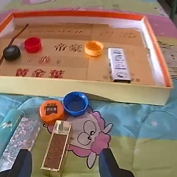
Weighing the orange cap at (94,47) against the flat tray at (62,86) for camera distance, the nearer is the flat tray.
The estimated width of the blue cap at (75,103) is 0.03 m.
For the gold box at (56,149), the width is 0.02 m.
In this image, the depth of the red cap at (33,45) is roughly 0.34 m.
